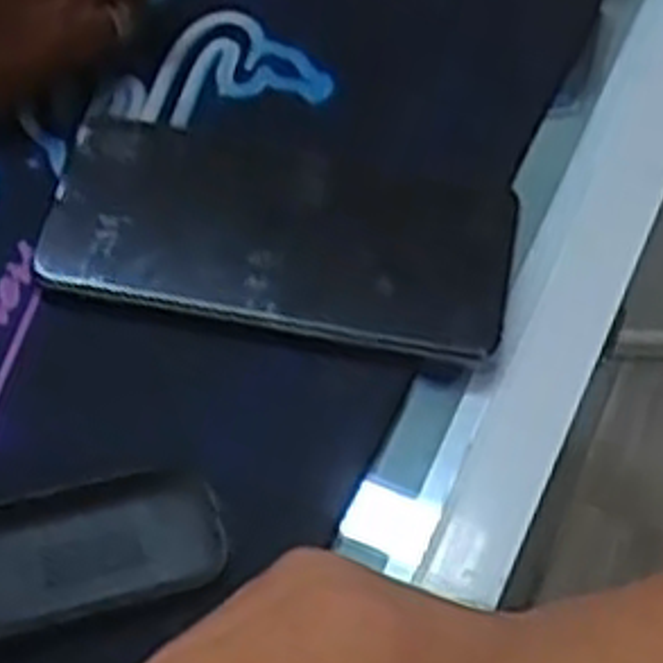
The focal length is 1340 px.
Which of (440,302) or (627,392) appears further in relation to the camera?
(627,392)

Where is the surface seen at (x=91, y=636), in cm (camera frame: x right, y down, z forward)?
(-7.5, 9.6, 41.7)

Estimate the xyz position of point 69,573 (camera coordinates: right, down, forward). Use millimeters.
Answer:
(-85, 79, 431)

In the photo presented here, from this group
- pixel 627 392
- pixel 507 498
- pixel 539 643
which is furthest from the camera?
pixel 627 392

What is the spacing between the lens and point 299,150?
0.516 m

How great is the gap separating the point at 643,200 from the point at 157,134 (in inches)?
7.45

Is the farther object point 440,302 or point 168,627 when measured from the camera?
point 440,302

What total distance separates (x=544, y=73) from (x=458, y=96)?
3.9 centimetres

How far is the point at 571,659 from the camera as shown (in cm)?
31.1

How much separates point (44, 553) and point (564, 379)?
0.189 m

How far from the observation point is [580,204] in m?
0.510

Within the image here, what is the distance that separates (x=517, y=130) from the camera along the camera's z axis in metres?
0.530

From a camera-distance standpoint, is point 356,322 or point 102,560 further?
point 356,322

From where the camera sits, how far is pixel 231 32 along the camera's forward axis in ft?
1.813

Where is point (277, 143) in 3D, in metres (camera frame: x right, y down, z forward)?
(-0.021, -0.072, 0.518)

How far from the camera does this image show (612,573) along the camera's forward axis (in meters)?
1.576

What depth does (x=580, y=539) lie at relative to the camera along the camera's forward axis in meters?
1.574

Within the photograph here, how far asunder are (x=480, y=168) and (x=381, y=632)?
0.273 m

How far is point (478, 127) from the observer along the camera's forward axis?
20.78 inches

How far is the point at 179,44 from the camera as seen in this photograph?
0.546 metres

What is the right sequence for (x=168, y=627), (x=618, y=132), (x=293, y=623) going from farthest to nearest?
(x=618, y=132), (x=168, y=627), (x=293, y=623)

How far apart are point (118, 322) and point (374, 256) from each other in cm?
9.6

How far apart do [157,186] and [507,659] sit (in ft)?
0.860
